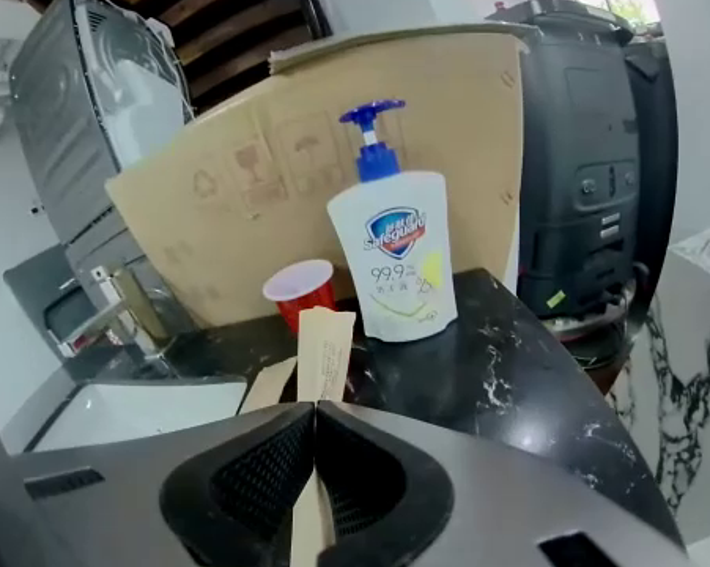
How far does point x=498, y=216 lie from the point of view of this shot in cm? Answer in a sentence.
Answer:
The camera sees point x=498, y=216 at a depth of 24.8 cm.
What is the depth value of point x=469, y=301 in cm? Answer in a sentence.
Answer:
Point x=469, y=301 has a depth from the camera of 24.2 cm.
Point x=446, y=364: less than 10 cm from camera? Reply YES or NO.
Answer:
NO
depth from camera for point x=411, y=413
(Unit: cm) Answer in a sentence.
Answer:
From the viewpoint of this photo, point x=411, y=413 is 16.3 cm away.
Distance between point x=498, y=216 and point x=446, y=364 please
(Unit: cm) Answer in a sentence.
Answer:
Taking depth into account, point x=498, y=216 and point x=446, y=364 are 17.6 cm apart.
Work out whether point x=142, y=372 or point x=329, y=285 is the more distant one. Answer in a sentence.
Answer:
In terms of distance to the camera, between point x=142, y=372 and point x=329, y=285 the larger belongs to point x=142, y=372.
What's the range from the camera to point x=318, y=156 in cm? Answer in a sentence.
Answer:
Along the camera's viewing axis, point x=318, y=156 is 20.2 cm out.
